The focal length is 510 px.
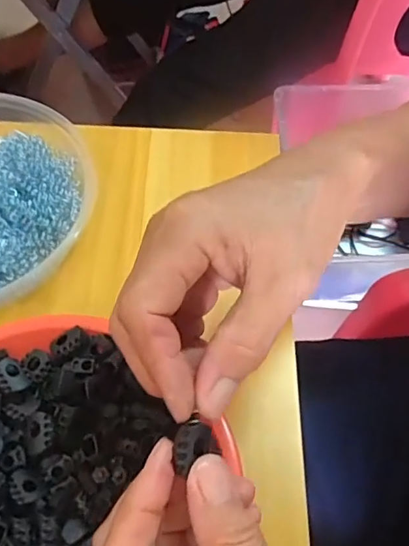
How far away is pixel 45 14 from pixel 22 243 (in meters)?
0.65

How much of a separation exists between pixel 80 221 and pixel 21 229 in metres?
0.04

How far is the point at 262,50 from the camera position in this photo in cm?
88.5

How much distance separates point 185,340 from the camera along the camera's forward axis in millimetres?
257

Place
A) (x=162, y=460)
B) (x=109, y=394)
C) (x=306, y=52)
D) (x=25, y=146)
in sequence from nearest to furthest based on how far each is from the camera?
(x=162, y=460) < (x=109, y=394) < (x=25, y=146) < (x=306, y=52)

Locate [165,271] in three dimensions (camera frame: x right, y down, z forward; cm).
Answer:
(-1.6, 0.0, 19.7)

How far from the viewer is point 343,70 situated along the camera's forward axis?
0.79 metres

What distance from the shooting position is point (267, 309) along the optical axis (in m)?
0.21

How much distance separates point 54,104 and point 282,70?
0.54 metres

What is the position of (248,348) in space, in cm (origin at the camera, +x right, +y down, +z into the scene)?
(1.7, 3.0, 20.4)

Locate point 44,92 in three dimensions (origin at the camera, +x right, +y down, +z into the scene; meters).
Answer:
(-0.362, -0.404, 1.134)

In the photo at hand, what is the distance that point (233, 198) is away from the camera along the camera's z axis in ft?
0.68

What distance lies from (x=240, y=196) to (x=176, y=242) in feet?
0.11

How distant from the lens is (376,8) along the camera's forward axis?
2.301 feet

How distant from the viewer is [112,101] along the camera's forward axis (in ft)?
3.27

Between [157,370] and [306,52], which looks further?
[306,52]

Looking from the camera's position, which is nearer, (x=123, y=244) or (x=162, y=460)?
(x=162, y=460)

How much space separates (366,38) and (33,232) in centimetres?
61.7

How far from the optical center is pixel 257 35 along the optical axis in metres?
0.86

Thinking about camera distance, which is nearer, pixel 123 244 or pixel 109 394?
pixel 109 394

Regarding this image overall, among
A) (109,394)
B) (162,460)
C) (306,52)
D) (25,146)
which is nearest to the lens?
(162,460)

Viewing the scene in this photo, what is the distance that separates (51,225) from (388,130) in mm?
220

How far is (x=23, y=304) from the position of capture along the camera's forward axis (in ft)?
1.09
